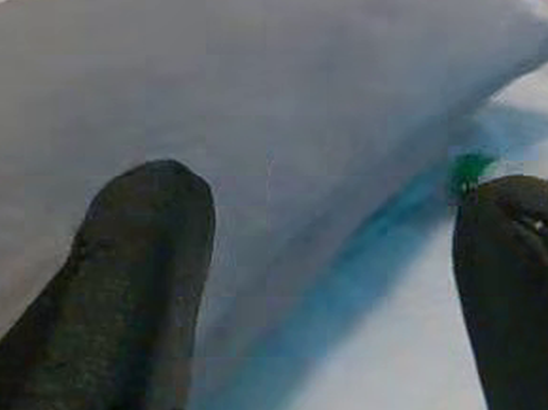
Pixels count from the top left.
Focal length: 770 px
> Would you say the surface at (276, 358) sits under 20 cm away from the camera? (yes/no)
no
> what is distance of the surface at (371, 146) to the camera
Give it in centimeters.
33.1 cm
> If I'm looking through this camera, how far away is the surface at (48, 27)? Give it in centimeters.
31.5 cm
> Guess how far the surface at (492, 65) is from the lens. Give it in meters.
0.398 m
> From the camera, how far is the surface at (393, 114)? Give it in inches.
13.4 in
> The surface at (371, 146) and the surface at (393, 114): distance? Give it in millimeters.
21 mm
